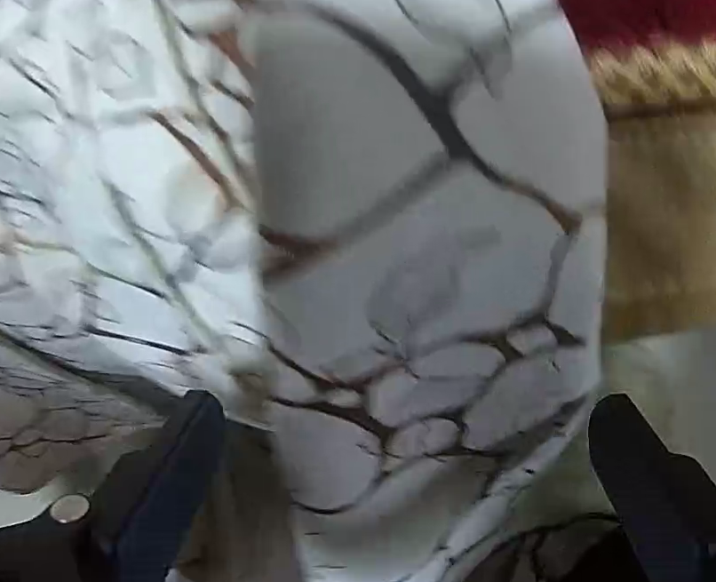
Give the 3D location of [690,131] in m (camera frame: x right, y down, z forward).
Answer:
(0.070, -0.033, 0.097)

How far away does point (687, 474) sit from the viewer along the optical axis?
7.5 centimetres

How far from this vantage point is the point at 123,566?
69 millimetres

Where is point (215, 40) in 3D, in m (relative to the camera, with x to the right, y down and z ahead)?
(-0.021, -0.035, 0.071)

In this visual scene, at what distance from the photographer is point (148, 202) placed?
98mm

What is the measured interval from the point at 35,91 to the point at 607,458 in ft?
0.429

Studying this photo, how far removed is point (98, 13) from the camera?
7.6cm

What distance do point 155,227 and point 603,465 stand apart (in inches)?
3.85

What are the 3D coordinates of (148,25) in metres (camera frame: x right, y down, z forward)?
(-0.034, -0.041, 0.075)

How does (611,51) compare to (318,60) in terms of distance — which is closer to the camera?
(318,60)

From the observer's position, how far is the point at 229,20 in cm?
6.8

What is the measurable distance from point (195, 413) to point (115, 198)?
45 mm

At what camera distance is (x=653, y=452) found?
3.25 inches

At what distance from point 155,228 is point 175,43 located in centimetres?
3.9

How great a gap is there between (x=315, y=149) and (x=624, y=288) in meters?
0.084

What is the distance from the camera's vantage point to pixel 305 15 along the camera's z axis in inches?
2.45

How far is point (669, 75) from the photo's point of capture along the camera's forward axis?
86mm

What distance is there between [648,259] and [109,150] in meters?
0.117

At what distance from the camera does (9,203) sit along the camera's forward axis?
11.1cm
